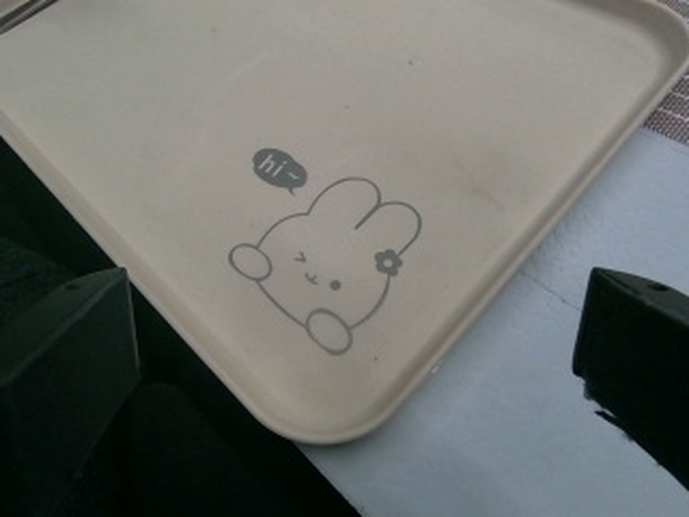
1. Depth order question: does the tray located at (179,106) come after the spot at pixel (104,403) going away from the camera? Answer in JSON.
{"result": true}
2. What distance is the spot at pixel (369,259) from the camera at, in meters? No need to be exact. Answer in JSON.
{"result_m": 0.20}
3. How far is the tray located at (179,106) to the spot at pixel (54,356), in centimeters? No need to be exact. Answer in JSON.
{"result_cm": 22}
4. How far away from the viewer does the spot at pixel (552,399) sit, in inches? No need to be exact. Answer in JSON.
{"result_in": 7}
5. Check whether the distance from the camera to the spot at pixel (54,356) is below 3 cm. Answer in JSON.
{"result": false}
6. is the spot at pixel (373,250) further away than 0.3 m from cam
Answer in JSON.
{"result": false}
